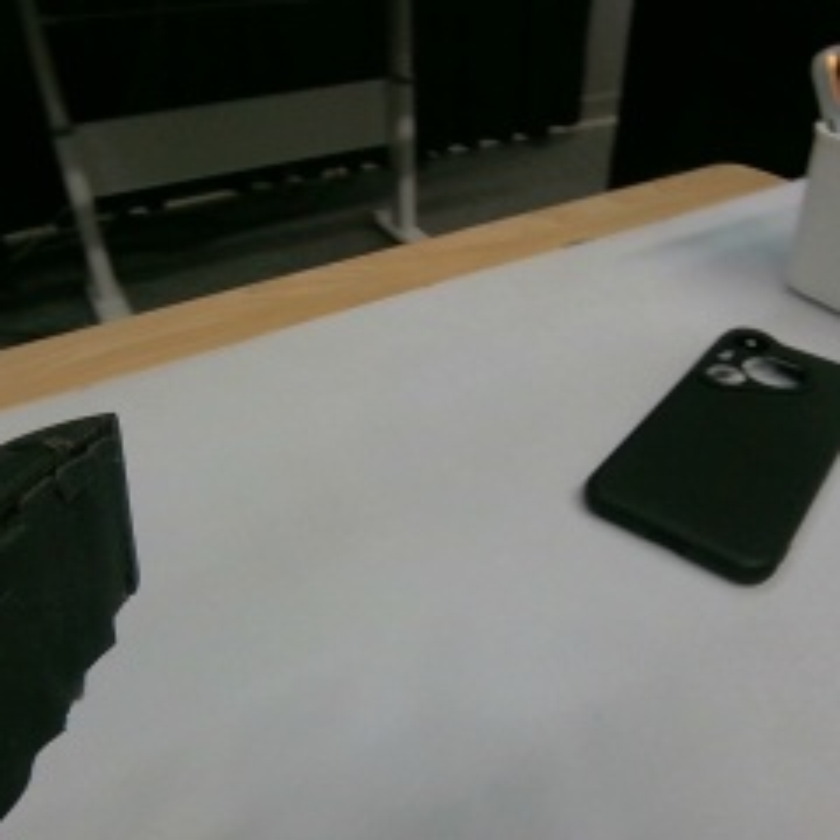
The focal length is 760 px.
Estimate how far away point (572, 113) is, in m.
2.663
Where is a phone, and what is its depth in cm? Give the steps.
Position in the image: (705, 481)
Opposite edges: (659, 406), (816, 491)
Size in pixels = sqrt((816 - 659)^2 + (491 - 406)^2) = 179 px
Real size ≈ 7.3 cm
Depth = focal length * real size / size in pixels = 760 * 7.3 / 179 = 31.0 cm
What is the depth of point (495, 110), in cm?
247.9
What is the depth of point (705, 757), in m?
0.222
